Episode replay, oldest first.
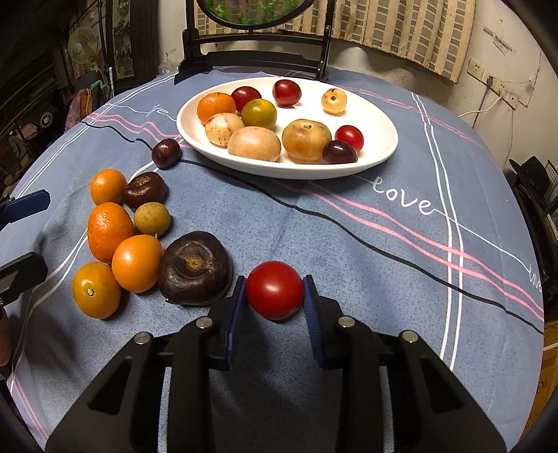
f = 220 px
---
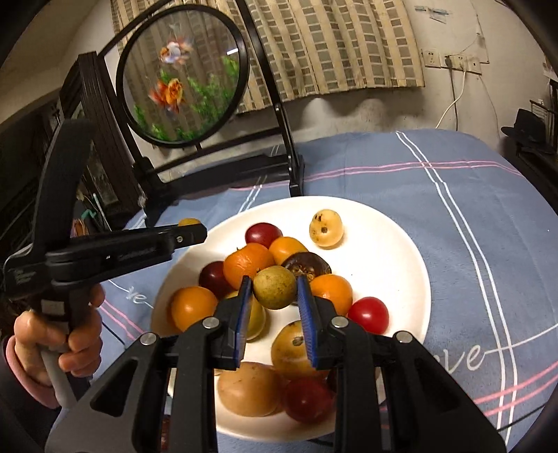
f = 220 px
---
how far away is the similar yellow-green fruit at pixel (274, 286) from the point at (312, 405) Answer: Around 2.9 inches
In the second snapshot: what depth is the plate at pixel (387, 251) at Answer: Around 7.1 inches
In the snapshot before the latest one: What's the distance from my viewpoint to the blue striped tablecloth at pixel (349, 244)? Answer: Around 5.7 inches
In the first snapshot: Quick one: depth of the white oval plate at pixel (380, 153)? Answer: Around 7.0 inches
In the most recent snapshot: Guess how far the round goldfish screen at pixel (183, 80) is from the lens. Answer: Around 11.5 inches
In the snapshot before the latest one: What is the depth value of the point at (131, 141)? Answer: Around 9.0 inches
